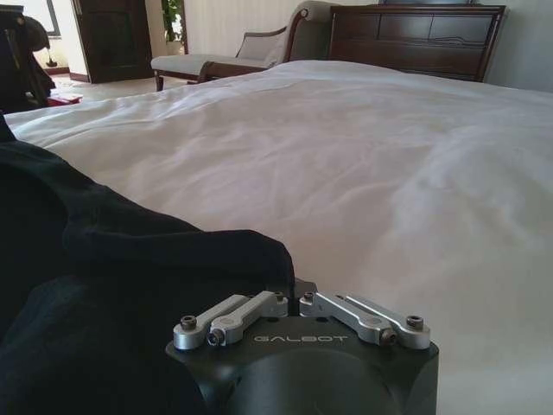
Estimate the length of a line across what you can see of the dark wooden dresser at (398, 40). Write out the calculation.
Real size ≈ 111.9 cm
Edge pixels: (331, 38), (495, 43)
Size in pixels = sqrt((495 - 331)^2 + (43 - 38)^2) = 164 px
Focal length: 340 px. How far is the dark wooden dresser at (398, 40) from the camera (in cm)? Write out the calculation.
Depth = focal length * real size / size in pixels = 340 * 111.9 / 164 = 232.0 cm
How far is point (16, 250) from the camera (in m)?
0.25
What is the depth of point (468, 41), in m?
2.18
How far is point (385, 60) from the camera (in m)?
2.50
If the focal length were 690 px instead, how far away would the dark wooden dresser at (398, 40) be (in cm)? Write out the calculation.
Depth = focal length * real size / size in pixels = 690 * 111.9 / 164 = 470.8 cm
